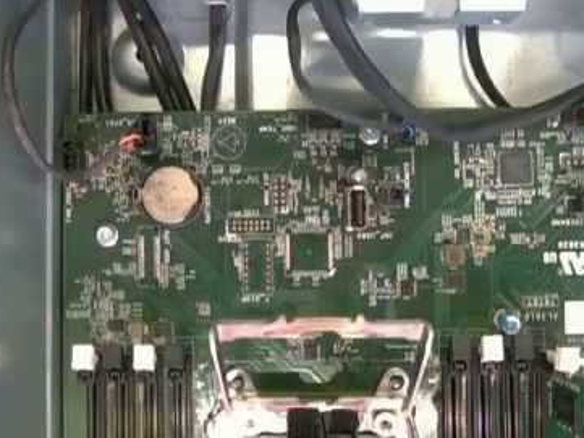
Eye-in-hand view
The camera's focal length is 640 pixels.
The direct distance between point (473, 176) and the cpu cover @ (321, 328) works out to 8 cm.
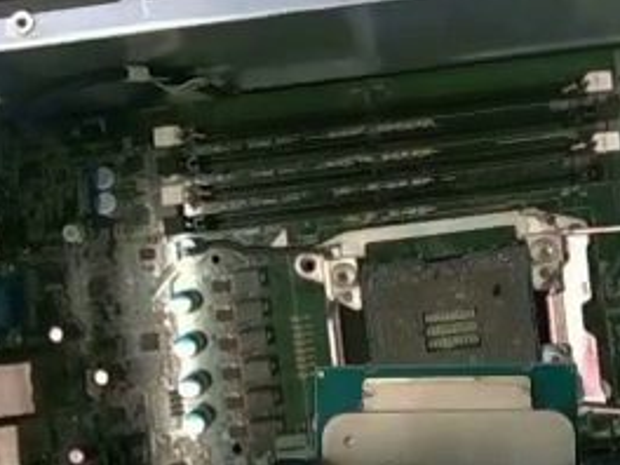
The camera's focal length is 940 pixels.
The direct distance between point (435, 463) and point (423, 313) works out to 17 cm.
